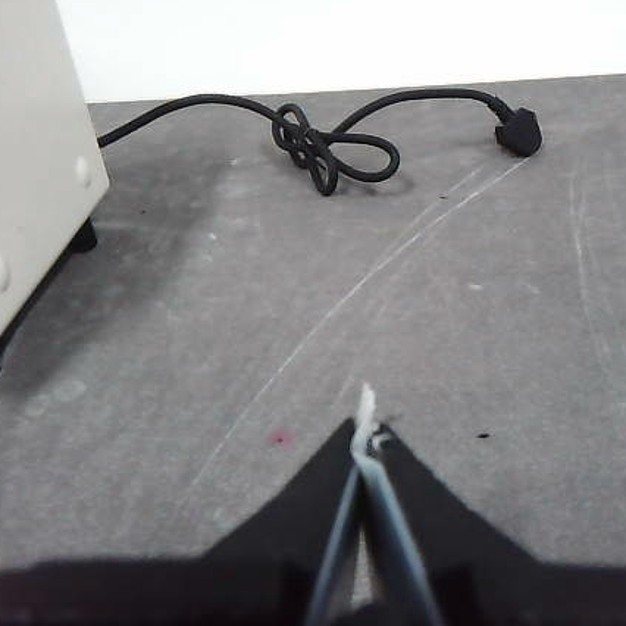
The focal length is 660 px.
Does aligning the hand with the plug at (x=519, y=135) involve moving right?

yes

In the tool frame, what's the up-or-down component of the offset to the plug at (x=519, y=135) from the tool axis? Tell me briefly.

About 8mm up.

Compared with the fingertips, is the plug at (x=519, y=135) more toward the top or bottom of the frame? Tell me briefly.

The plug at (x=519, y=135) is closer to the top edge than the fingertips.

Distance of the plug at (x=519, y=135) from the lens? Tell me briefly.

The plug at (x=519, y=135) sits about 529mm away.

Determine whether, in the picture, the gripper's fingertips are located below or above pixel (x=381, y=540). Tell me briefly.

The gripper's fingertips appear above pixel (x=381, y=540) in the picture.

